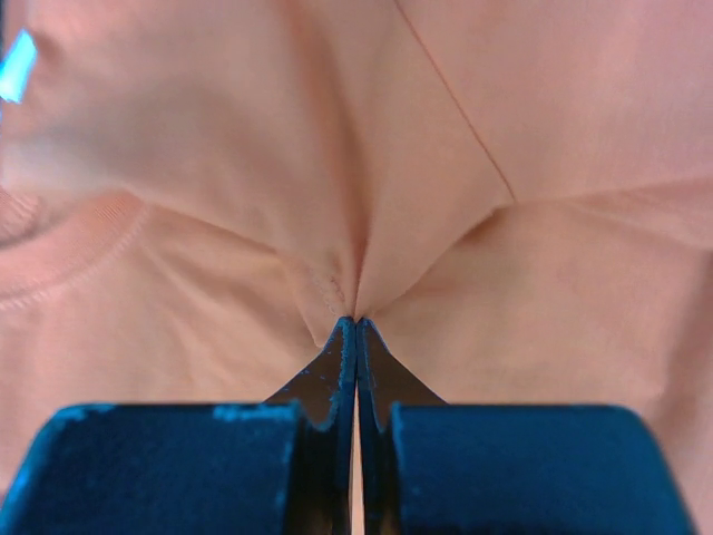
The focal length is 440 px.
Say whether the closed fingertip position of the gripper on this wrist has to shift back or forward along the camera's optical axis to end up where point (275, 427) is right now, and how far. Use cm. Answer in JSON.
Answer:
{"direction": "back", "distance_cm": 11.6}

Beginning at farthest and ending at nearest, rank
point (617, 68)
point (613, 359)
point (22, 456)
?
point (22, 456) → point (613, 359) → point (617, 68)

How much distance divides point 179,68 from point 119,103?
0.03m

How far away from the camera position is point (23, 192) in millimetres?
167

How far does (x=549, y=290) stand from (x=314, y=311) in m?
0.09

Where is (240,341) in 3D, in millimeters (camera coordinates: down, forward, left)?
(27, 170, 47)

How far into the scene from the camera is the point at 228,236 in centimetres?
16.6

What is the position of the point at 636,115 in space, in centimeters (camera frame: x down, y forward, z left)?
(-5.2, 14.4, -9.2)

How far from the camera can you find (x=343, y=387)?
8.8 cm

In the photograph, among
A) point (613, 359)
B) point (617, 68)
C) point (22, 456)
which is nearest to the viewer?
point (617, 68)

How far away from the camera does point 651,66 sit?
5.46 inches

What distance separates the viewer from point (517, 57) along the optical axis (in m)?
0.14

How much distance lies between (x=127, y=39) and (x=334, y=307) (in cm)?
11.8

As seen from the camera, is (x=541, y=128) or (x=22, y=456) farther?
(x=22, y=456)

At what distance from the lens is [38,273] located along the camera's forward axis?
0.577ft

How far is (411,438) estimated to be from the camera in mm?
33

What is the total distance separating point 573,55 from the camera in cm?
14.3

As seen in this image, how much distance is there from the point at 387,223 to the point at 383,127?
3.3 cm

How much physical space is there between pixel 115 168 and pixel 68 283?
57mm

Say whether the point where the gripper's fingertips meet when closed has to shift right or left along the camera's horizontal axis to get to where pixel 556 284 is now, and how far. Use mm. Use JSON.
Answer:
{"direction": "right", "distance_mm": 75}

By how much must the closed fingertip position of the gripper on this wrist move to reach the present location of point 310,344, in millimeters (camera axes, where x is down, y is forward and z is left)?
(8, 17, 17)

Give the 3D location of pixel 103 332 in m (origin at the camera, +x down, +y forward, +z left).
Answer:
(0.025, 0.181, 0.108)

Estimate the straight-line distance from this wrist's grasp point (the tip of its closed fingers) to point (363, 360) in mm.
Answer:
45

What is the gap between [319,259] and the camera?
15.7cm

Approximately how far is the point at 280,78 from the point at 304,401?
4.50 inches

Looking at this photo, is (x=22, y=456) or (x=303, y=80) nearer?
(x=303, y=80)
